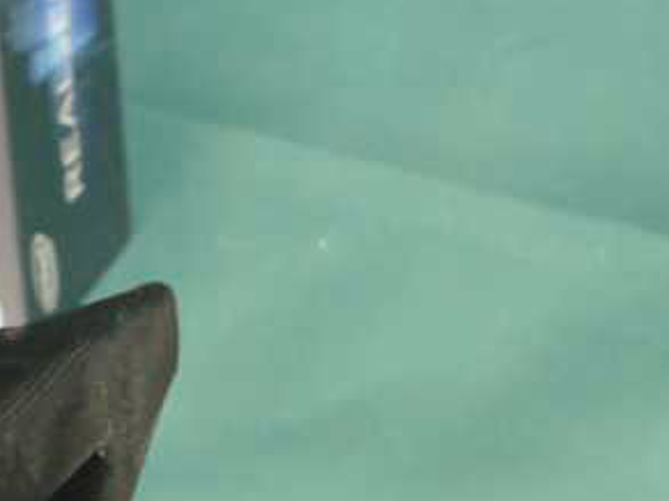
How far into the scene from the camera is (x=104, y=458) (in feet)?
0.477

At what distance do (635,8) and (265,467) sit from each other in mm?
185

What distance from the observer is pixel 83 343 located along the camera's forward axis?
13.4 centimetres

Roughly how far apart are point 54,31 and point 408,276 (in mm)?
129

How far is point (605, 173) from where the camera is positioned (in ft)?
1.401

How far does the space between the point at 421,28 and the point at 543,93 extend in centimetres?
3.9

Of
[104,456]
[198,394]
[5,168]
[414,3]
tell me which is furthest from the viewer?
[198,394]

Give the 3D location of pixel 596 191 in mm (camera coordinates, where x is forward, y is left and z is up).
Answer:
(429, -76, 17)

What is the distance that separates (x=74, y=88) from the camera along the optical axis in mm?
402

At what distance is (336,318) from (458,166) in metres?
0.062

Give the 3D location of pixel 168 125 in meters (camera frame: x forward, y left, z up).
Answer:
(0.442, 0.048, 0.037)

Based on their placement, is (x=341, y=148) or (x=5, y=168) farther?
(x=341, y=148)

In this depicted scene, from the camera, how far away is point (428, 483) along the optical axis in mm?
472

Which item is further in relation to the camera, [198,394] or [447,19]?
[198,394]

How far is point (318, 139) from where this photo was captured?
43.7 cm

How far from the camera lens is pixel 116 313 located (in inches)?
5.71

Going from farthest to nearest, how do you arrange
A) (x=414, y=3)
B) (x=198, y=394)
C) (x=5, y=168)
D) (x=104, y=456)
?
(x=198, y=394), (x=414, y=3), (x=5, y=168), (x=104, y=456)

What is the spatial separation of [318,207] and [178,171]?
0.141 feet

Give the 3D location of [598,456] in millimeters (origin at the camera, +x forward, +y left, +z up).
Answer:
(460, -82, -64)

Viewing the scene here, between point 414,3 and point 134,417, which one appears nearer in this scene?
point 134,417

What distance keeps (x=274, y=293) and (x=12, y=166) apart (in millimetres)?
117

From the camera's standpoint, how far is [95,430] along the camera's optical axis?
139 mm

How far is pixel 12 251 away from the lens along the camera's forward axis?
0.365m
